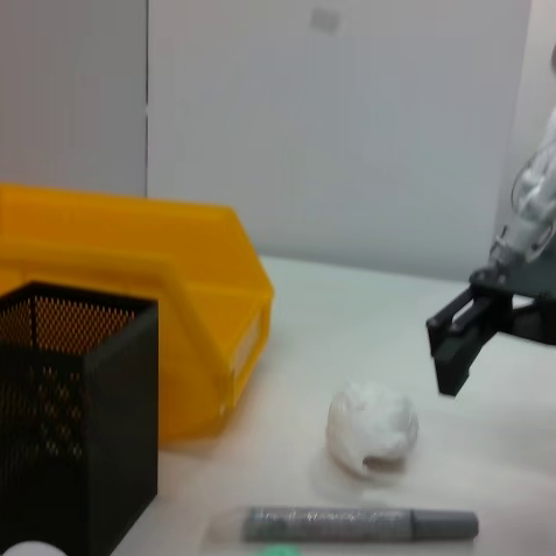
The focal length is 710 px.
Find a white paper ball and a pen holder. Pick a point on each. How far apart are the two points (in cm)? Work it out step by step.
White paper ball: at (372, 420), depth ≈ 38.9 cm
Pen holder: at (48, 370), depth ≈ 28.3 cm
Gap across the image ≈ 15.4 cm
Depth gap = 38.9 - 28.3 = 10.6 cm
Distance = √(gap across the image² + depth gap²) = √(15.4² + 10.6²) = 18.7 cm
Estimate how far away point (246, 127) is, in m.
0.811
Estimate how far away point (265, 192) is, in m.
0.828
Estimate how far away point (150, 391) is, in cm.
34.5
